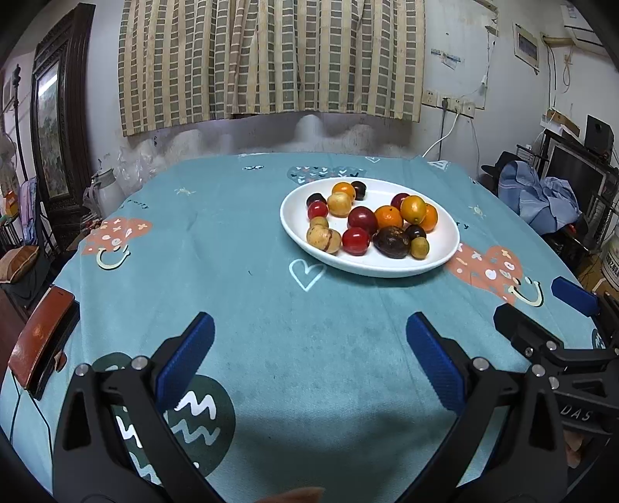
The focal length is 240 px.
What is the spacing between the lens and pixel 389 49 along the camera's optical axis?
2.197ft

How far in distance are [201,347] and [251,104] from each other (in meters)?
0.949

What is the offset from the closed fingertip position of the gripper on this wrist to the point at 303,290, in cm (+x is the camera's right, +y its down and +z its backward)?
(-0.6, 1.2, -11.3)

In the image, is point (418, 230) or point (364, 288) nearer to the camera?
point (364, 288)

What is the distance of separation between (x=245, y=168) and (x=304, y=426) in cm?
53.5

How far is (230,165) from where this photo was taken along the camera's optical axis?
56.8 centimetres

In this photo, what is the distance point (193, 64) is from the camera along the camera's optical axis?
68.6 cm

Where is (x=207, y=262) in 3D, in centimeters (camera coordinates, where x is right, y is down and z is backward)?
(-12.5, 2.1, -27.0)

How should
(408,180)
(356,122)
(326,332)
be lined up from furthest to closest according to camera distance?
1. (356,122)
2. (408,180)
3. (326,332)

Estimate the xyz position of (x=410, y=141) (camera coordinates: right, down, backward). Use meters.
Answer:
(0.500, -0.519, -1.031)

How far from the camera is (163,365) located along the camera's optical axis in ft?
0.206

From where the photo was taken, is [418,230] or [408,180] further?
[408,180]

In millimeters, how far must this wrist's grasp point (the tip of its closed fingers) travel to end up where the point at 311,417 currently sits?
90

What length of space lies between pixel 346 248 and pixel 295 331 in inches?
4.69

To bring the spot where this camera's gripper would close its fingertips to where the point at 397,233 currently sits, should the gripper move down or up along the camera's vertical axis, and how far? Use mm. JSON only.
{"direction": "up", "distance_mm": 50}

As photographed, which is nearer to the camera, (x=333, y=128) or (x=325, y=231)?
(x=325, y=231)

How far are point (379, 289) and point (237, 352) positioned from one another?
0.155 m

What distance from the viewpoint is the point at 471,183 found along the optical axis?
496 millimetres

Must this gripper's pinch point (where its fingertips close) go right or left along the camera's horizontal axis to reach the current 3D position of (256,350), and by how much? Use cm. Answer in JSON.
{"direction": "left", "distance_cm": 4.5}

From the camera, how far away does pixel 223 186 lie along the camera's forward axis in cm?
45.3

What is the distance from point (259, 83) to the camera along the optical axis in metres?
0.739

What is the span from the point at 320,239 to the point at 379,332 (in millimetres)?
117

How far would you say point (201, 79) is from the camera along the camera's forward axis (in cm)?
72.8

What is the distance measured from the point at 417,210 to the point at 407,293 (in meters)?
0.117

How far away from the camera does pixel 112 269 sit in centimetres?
24.0

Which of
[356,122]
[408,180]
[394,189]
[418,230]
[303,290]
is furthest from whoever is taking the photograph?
[356,122]

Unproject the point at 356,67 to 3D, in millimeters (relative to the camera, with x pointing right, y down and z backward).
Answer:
(200, -757, -793)
